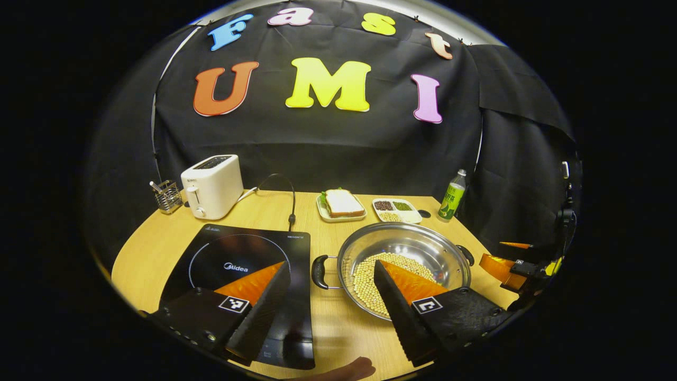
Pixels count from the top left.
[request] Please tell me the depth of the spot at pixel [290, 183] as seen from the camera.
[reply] I'd estimate 0.656 m.
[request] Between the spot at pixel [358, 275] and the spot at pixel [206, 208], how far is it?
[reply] Around 0.420 m, point to point.
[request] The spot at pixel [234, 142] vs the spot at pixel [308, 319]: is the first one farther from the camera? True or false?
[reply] true
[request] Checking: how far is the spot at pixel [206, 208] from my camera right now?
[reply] It's 0.358 m away.
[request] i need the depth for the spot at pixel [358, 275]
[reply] Its depth is about 0.268 m.
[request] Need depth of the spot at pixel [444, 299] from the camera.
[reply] That's 0.063 m.
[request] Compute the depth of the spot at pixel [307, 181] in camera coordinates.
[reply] Roughly 0.696 m from the viewpoint.
